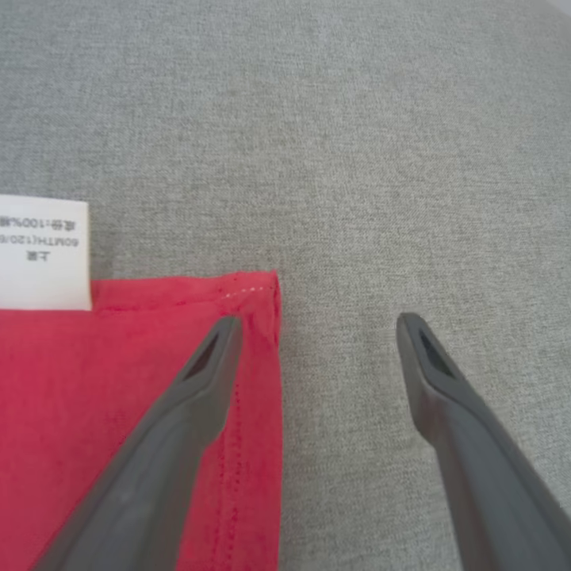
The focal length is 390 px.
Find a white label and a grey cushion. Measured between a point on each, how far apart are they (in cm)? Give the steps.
White label: at (33, 228), depth ≈ 10.4 cm
Grey cushion: at (385, 147), depth ≈ 16.7 cm
Gap across the image ≈ 11.5 cm
Depth gap = 16.7 − 10.4 = 6.3 cm
Distance = √(gap across the image² + depth gap²) = √(11.5² + 6.3²) = 13.1 cm
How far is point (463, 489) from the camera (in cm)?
6.7
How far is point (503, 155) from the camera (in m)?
0.183
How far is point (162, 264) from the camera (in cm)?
12.9
